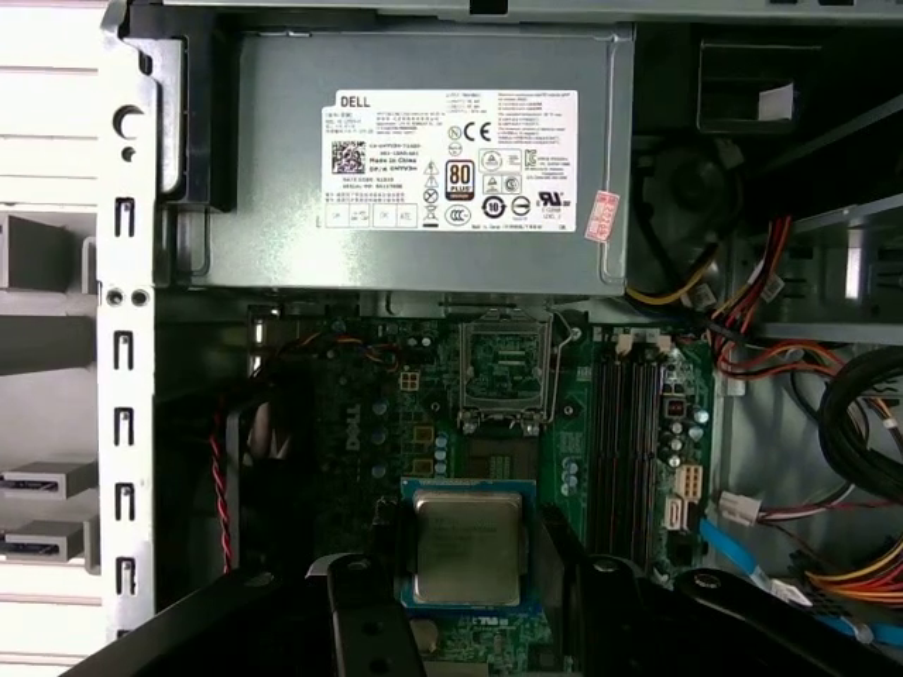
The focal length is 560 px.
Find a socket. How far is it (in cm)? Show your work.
Pixel: (504, 363)
Edges: (505, 320), (505, 412)
Apparent span = 412 - 320 = 92 px
True span: about 5.1 cm
Depth = focal length * true span / apparent span = 560 * 5.1 / 92 = 31.0 cm
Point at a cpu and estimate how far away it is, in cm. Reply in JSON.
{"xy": [466, 547], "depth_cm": 16.0}
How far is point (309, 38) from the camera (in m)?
0.168
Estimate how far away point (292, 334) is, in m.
0.308
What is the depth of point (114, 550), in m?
0.162
